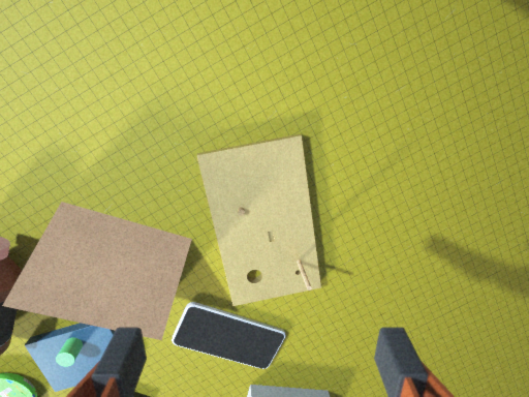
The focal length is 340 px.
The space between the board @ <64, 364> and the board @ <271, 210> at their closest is 6.2 in.
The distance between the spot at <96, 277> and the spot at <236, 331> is 7.7 in.
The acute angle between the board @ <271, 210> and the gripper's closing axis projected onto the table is 80 deg.
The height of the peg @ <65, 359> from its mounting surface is 1.0 in.
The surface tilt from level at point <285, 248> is 0 deg.
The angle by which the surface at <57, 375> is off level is 0 deg.
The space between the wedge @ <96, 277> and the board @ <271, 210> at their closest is 1.2 in.
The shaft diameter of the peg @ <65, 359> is 0.8 in.
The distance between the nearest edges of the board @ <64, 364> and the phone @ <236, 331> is 2.4 in.
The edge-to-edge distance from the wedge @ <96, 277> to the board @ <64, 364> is 2.3 in.
